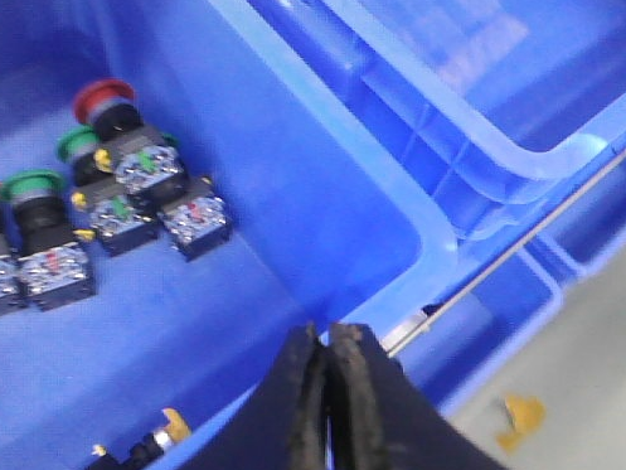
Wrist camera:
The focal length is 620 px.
Operator: What distance is the spot at pixel column 580, row 450 from the camera at, in mm? Say it as you would aloud.
Robot: One thousand two hundred seventy-nine millimetres.
Operator: does the spot at pixel column 3, row 353 exceed 700 millimetres in distance from the camera
Robot: No.
Operator: What distance is there between the spot at pixel column 574, row 397 and the spot at pixel column 580, row 450, in mm? Say it as you would aloud.
Robot: One hundred thirteen millimetres.
Operator: What's the distance to the spot at pixel column 554, row 11 from the camera position, in mm? Say it as you would aloud.
Robot: Five hundred eighty-six millimetres.
Operator: How far away does the spot at pixel column 574, row 397 sit from the point where this was shot, in mm? Say it as you would aloud.
Robot: One thousand three hundred forty-three millimetres.
Operator: Give me the range from the camera to the spot at pixel column 229, row 223. (Unit: mm) Say it as you would aloud.
Robot: Three hundred ninety-four millimetres.
